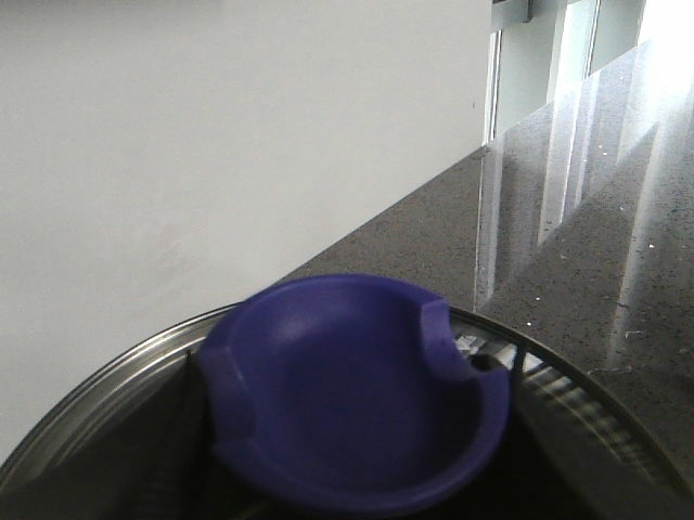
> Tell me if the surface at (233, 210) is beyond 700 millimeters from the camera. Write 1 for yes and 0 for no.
0
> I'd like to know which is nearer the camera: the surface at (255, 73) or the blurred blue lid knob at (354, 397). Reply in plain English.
Between the surface at (255, 73) and the blurred blue lid knob at (354, 397), the one that comes first in depth is the blurred blue lid knob at (354, 397).
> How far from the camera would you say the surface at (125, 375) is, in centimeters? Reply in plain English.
The z-distance from the camera to the surface at (125, 375) is 16.7 centimeters.
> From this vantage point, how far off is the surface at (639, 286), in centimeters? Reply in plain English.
From the lens, the surface at (639, 286) is about 46.1 centimeters away.
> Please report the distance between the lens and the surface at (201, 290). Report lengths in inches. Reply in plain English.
From where the picture was taken, the surface at (201, 290) is about 16.9 inches away.
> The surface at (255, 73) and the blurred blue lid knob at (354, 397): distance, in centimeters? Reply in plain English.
The blurred blue lid knob at (354, 397) lies at a distance from the surface at (255, 73) of about 34.6 centimeters.
